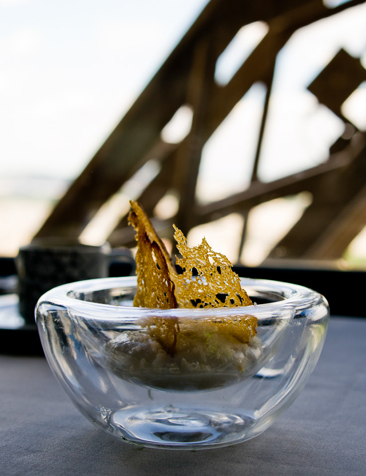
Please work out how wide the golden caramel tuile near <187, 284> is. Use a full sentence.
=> The breadth of the golden caramel tuile near <187, 284> is about 5.2 centimeters.
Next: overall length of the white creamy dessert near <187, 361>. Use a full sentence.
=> The object referred to as the white creamy dessert near <187, 361> is roughly 6.9 centimeters long.
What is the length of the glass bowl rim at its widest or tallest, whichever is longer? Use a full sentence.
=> Tip to tip, the glass bowl rim measures about 13.9 centimeters.
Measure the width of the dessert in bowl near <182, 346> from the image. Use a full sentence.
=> The breadth of the dessert in bowl near <182, 346> is about 13.2 centimeters.
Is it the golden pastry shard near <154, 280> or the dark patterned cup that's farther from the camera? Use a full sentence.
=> Comparing the dark patterned cup and the golden pastry shard near <154, 280>, the more distant object is the dark patterned cup.
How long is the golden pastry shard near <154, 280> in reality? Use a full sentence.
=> The physical length of the golden pastry shard near <154, 280> comes to roughly 8.0 centimeters.
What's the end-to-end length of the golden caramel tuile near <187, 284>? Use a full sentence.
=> In the real world, the longest dimension of the golden caramel tuile near <187, 284> is about 8.7 centimeters.
